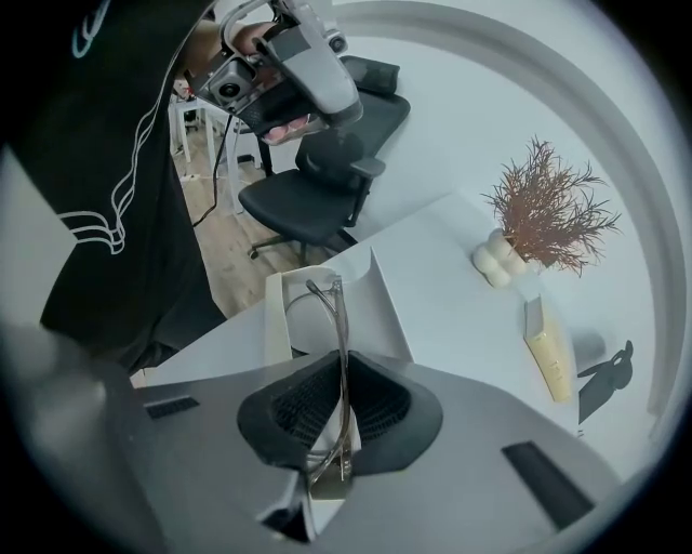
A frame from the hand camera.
Pick the nearer of the point at <435, 294> and the point at <291, 205>. Answer in a sentence.
Answer: In this photo, of the point at <435, 294> and the point at <291, 205>, the one closer to the camera is the point at <435, 294>.
Which sits further from the lens, the point at <433, 192> or the point at <476, 176>? Answer in a sentence.
Answer: Comparing the point at <476, 176> with the point at <433, 192>, the object at greater depth is the point at <433, 192>.
How far does the table at <465, 304> lie from the point of view of this shot, in centimeters? Roughly is fine. Answer in a sentence.
Answer: The camera sees the table at <465, 304> at a depth of 20 cm.
